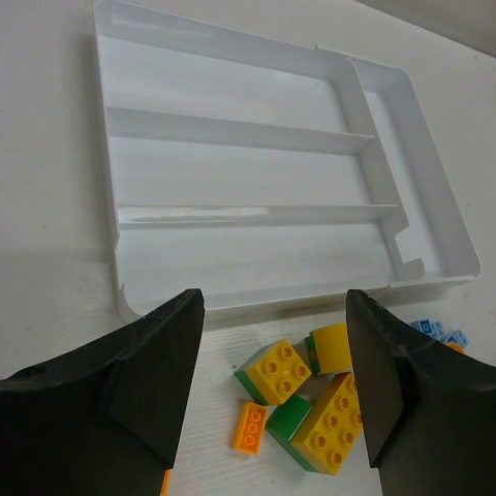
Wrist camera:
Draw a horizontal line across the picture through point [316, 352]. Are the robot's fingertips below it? no
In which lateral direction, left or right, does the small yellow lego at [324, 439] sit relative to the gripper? right
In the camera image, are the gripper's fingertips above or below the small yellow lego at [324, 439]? above
